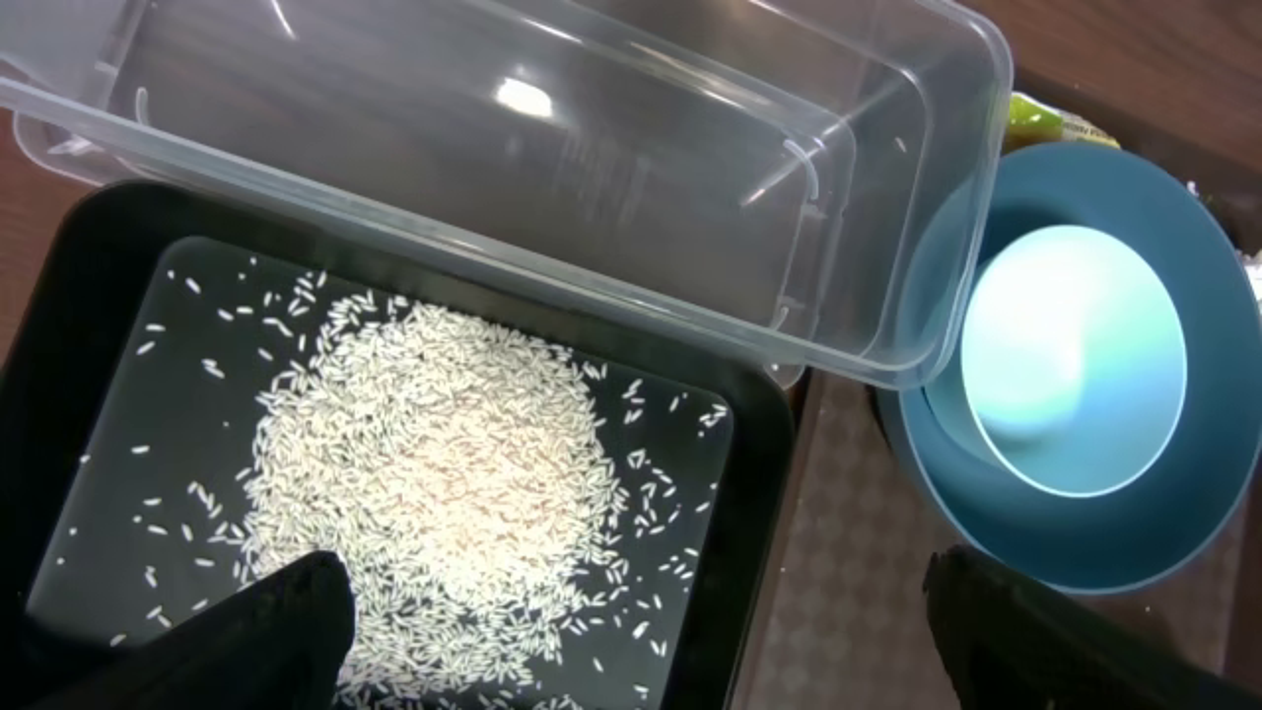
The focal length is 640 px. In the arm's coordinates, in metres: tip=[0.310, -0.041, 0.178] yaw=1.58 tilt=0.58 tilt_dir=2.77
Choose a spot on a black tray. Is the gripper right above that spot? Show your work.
Black tray: at (129, 223)
Spot straight below the gripper: (529, 467)
Gap right in the image ~ -0.150 m
Gap up in the image ~ 0.091 m
Image right, in the arm's axes = (cos(yaw), sin(yaw)) = (cos(1.58), sin(1.58)) = (-0.009, 1.000)
Image up, in the arm's axes = (-sin(yaw), cos(yaw)) = (-1.000, -0.009)
Move = gap right * image right + gap up * image up = -0.150 * (-0.009, 1.000) + 0.091 * (-1.000, -0.009) = (-0.090, -0.151) m
Target = tip + move = (0.310, -0.041) + (-0.090, -0.151) = (0.220, -0.192) m
Length of the move = sqrt((-0.090)**2 + (-0.151)**2) = 0.176 m
Lined up (within 0.02 m)? 0.176 >= 0.02, so no
